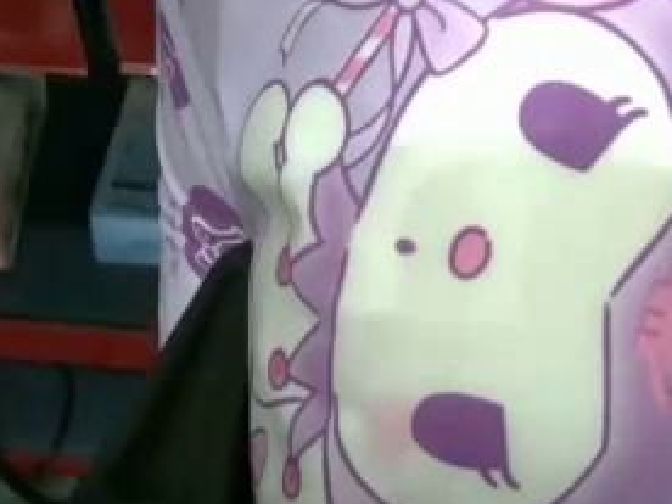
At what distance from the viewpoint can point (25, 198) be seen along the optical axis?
30.01 inches

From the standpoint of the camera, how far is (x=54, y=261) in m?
0.74

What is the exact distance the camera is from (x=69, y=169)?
2.537 feet

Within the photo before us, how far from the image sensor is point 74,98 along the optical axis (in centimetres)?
79.8

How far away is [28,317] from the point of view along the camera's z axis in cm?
72.7

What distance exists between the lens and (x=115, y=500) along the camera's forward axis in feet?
0.26

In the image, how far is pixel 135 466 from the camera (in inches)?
3.34

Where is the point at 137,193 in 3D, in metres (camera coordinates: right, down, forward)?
(-0.175, -0.050, 0.719)

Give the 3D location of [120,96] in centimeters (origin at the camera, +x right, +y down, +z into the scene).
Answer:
(-20.9, -15.0, 79.5)

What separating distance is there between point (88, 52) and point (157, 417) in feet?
0.96

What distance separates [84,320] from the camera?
2.375 ft

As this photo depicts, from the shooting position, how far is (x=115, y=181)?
2.377ft

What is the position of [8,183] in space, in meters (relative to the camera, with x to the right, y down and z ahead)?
(-0.296, -0.060, 0.741)
